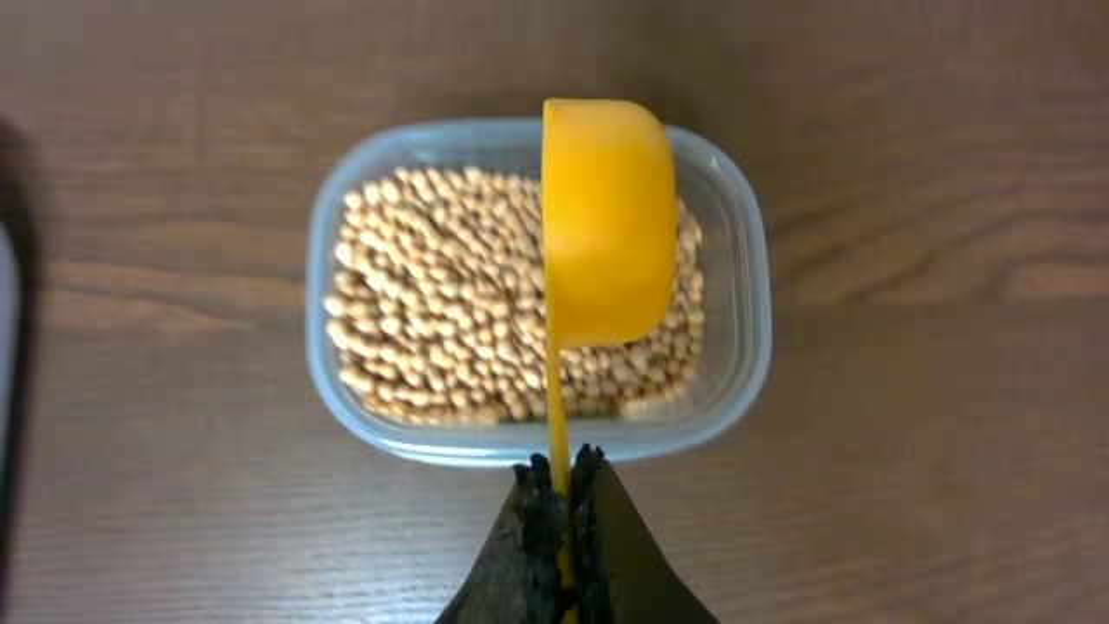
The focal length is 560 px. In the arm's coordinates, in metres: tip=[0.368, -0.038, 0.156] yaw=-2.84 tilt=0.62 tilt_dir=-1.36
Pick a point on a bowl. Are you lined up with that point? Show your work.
Bowl: at (494, 144)
Going straight down, the gripper lands at: (531, 466)
Gap right in the picture ≈ -0.015 m
Gap up in the picture ≈ 0.114 m
Picture right, in the arm's axes = (cos(yaw), sin(yaw)) = (cos(-2.84), sin(-2.84)) = (-0.955, -0.297)
Picture up, in the arm's axes = (-sin(yaw), cos(yaw)) = (0.297, -0.955)
Move = gap right × picture right + gap up × picture up = -0.015 × (-0.955, -0.297) + 0.114 × (0.297, -0.955) = (0.048, -0.104) m
Goal = tip + move = (0.368, -0.038) + (0.048, -0.104) = (0.416, -0.142) m
Distance to move = √(0.048² + (-0.104)²) = 0.115 m
Lined up (within 0.02 m)? 0.115 ≥ 0.02, so no
